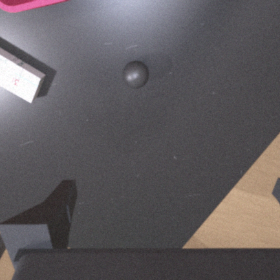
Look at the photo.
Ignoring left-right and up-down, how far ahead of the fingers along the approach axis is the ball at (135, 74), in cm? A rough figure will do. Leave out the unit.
28

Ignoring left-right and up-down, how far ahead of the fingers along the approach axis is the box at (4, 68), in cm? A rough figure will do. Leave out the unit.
32

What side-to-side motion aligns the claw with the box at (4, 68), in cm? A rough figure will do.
22 to the left

